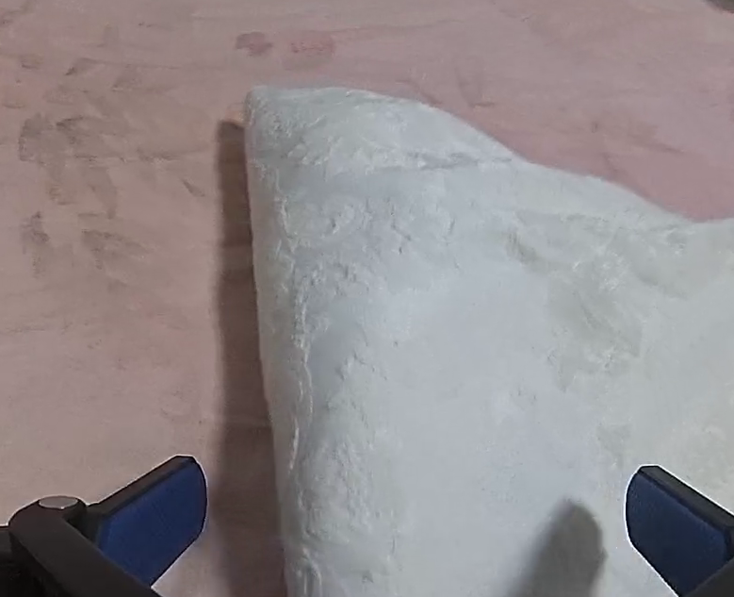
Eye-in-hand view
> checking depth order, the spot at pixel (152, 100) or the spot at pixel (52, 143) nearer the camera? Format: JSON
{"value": "spot at pixel (52, 143)"}
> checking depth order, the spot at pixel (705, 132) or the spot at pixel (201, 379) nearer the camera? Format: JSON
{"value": "spot at pixel (201, 379)"}
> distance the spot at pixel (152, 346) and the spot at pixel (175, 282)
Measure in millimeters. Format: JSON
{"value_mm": 21}
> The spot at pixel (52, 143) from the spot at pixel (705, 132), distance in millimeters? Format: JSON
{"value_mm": 378}
